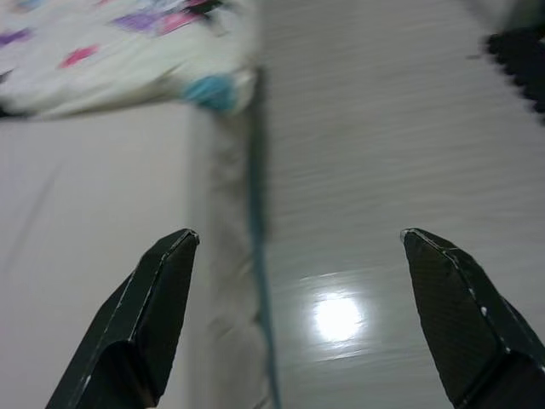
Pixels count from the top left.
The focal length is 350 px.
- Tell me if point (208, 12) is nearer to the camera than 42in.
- Yes.
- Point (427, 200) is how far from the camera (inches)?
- Point (427, 200) sits about 37in away.
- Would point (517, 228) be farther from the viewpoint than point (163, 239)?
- Yes.
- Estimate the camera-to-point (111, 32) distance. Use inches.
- Roughly 27in.
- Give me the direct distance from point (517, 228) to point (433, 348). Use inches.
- About 37in.
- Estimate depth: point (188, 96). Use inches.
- About 23in.
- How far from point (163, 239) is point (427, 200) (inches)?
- Best guess: 37in.
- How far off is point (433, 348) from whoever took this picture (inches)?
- 4in from the camera.
